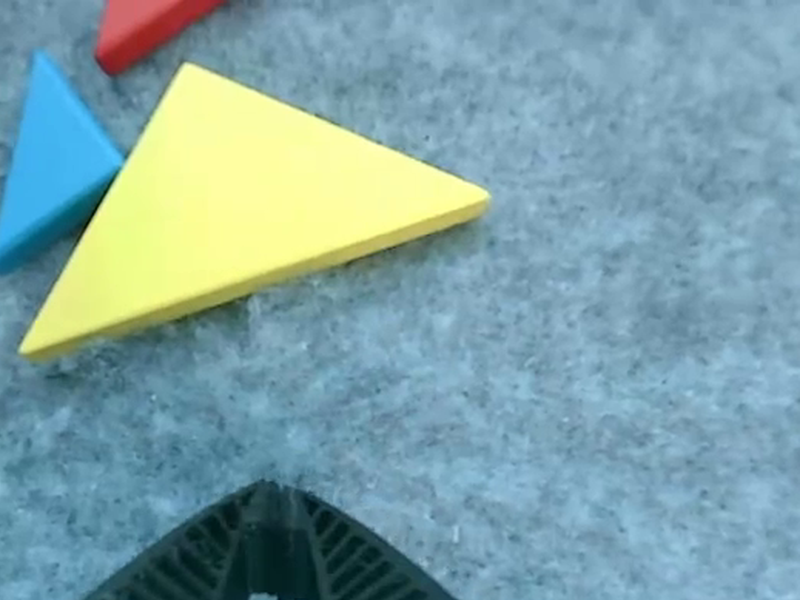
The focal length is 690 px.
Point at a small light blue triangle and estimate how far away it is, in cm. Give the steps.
Pixel: (53, 162)
Opposite edges: (11, 159), (109, 181)
Size in the image = sqrt((109 - 11)**2 + (181 - 159)**2) = 100 px
Real size ~ 2.0 cm
Depth = focal length * real size / size in the image = 690 * 2.0 / 100 = 13.8 cm
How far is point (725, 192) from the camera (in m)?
0.14
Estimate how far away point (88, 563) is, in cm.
13.5
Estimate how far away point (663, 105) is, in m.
0.14
